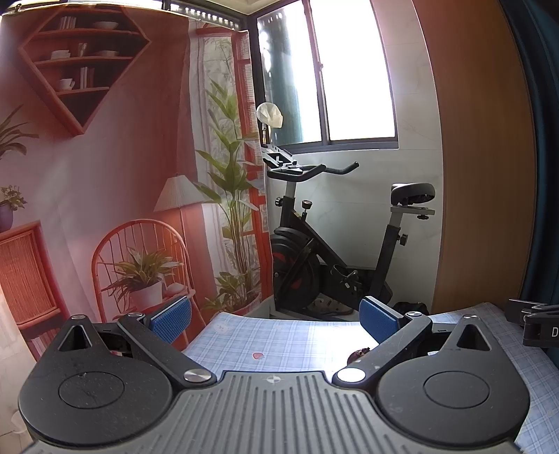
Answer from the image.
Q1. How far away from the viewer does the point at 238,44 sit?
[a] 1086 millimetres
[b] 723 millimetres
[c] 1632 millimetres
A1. a

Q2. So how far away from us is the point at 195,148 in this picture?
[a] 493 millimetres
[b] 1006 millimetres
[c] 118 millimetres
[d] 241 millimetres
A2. b

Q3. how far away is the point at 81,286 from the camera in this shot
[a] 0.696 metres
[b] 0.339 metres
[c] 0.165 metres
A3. a

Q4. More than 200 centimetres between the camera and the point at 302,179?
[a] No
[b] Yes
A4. a

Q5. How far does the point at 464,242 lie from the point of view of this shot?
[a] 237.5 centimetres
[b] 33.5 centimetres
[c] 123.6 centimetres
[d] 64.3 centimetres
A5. d

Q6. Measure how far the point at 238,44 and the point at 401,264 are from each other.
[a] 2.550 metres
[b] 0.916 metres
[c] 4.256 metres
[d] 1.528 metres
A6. d

